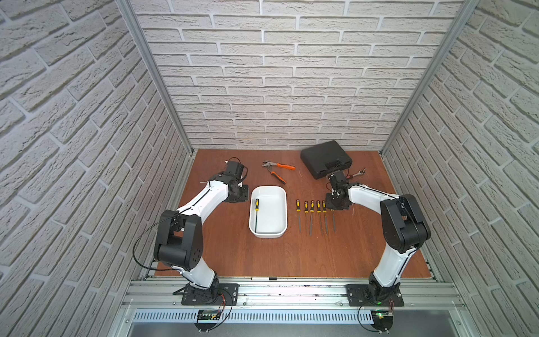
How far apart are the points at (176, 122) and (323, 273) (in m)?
1.019
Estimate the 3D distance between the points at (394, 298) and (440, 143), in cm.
63.8
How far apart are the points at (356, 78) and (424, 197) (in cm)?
62.1
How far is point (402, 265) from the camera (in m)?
0.579
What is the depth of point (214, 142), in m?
1.230
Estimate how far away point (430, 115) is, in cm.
89.3
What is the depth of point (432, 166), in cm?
88.0
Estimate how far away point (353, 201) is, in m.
0.704
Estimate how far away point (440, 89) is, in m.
0.849
